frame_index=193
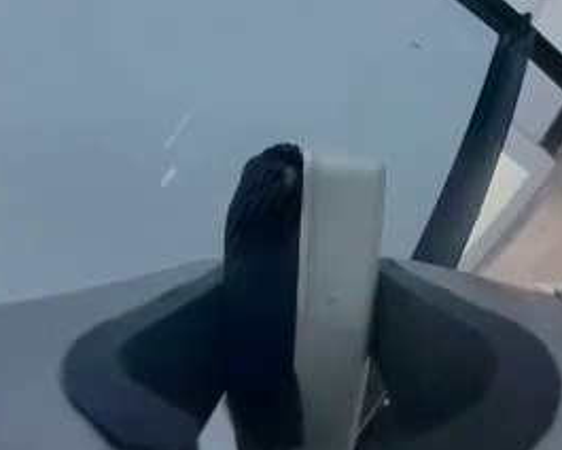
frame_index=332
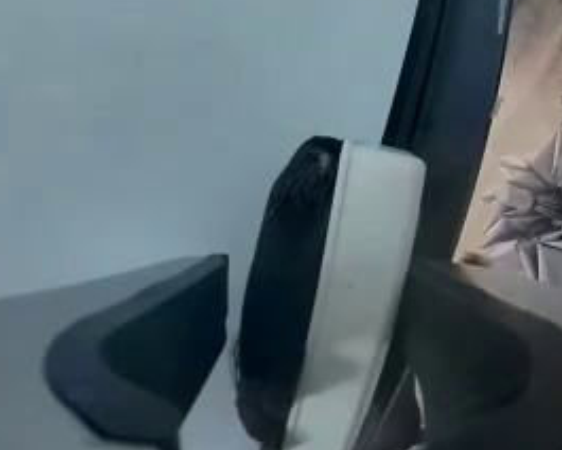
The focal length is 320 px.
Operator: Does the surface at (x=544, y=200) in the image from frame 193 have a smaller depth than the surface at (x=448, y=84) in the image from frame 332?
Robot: no
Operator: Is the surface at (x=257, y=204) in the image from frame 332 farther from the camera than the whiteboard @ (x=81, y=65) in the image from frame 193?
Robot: no
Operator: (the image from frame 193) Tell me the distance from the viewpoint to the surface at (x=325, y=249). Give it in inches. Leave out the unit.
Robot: 3
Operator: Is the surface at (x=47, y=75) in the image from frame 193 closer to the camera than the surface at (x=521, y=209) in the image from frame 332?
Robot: yes
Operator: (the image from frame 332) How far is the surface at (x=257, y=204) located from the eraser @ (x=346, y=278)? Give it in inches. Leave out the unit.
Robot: 2
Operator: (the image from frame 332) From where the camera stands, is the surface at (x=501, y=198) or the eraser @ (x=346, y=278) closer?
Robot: eraser @ (x=346, y=278)
